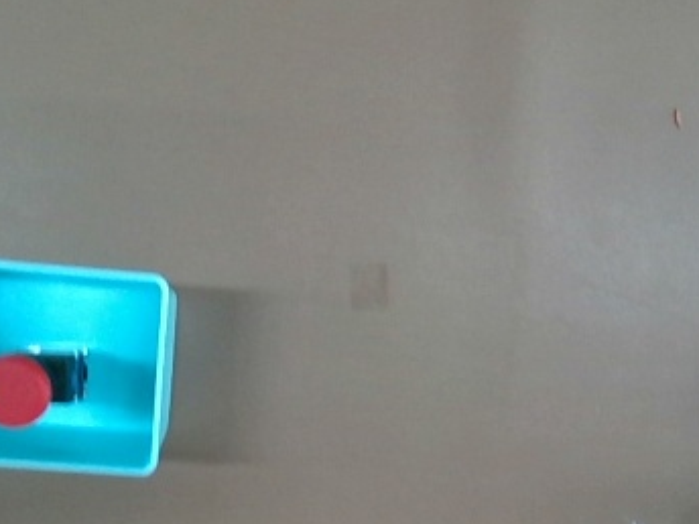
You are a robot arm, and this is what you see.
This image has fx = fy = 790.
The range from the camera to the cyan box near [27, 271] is 43.0cm.
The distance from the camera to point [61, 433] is 47.8cm.
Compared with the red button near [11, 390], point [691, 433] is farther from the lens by 10.0cm.
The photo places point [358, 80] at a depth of 50.6cm.
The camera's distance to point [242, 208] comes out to 50.1cm.
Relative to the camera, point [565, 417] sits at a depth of 50.9cm.
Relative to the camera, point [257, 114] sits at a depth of 50.3cm.
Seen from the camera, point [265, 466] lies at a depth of 49.8cm.
